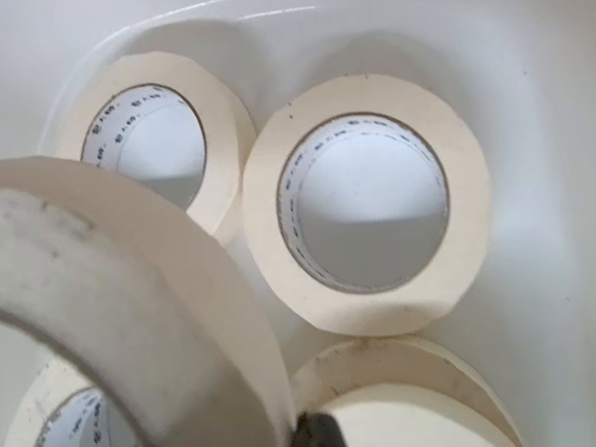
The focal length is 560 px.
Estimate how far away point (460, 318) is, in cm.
26.7
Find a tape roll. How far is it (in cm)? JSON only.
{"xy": [348, 112], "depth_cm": 27.3}
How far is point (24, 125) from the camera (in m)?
0.344
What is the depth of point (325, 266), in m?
0.289
